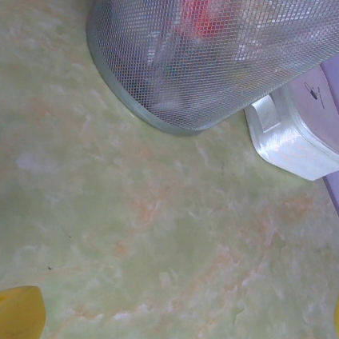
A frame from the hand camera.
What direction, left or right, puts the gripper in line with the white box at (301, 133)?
right
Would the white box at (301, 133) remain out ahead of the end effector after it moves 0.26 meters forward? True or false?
True
